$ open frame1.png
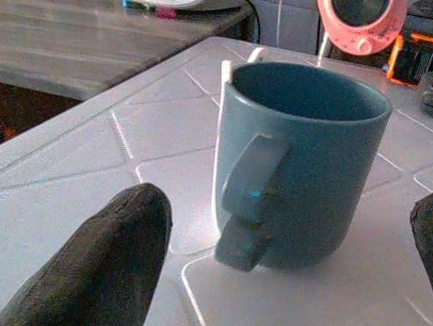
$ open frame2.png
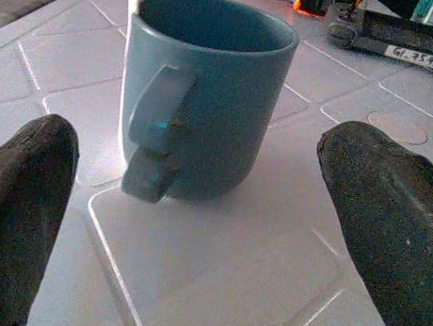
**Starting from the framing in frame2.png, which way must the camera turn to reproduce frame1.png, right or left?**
left

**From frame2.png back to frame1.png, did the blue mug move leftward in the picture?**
no

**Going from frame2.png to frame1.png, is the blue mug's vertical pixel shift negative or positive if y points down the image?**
positive

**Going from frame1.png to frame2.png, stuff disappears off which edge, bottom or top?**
top

